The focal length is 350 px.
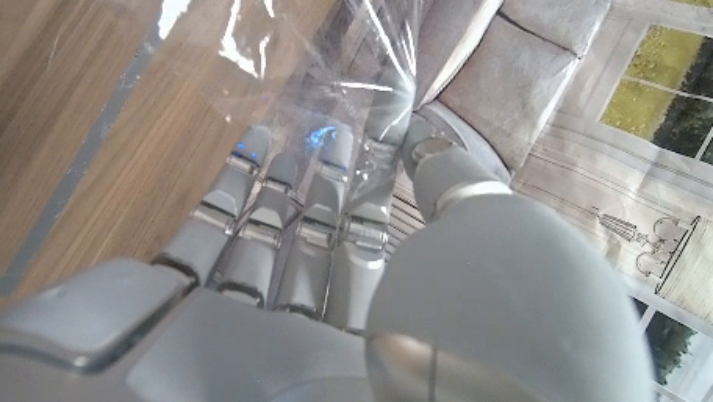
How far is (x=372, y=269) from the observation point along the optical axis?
11.9 centimetres

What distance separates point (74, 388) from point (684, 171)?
67.6 centimetres

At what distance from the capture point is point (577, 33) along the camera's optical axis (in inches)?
22.74

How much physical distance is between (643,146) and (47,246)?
74.8 cm

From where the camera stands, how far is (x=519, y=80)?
1.896ft

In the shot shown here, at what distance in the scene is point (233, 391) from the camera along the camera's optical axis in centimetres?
5.7

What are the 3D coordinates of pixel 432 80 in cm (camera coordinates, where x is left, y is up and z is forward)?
(-11.9, 17.4, 57.2)

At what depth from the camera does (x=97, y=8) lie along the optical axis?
27.0 cm

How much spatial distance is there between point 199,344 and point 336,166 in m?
0.090

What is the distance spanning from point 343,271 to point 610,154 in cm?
56.3

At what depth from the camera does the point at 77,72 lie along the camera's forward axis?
10.93 inches

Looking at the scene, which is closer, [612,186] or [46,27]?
[46,27]

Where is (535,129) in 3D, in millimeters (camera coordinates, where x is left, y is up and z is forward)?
(-280, 102, 568)

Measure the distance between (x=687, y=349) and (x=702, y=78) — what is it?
1.136ft

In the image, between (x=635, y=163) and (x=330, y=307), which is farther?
(x=635, y=163)

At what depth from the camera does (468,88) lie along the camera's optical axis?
0.581m

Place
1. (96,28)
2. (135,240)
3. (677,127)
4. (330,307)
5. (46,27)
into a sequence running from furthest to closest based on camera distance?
(677,127)
(135,240)
(96,28)
(46,27)
(330,307)

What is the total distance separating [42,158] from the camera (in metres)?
0.283

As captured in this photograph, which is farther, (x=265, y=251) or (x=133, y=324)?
(x=265, y=251)

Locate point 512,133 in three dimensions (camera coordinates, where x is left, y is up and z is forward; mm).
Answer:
(-246, 96, 572)

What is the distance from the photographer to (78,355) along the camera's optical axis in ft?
0.168

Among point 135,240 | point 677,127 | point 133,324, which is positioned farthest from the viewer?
point 677,127

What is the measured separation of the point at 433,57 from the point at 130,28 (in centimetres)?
42.2
